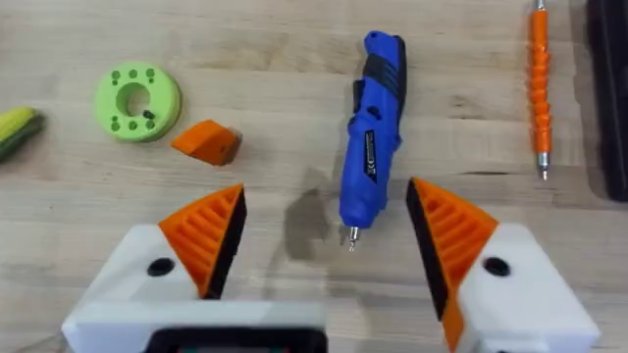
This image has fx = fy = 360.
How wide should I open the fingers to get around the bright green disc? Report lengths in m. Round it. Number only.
0.09
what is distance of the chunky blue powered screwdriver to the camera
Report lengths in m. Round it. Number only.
0.36
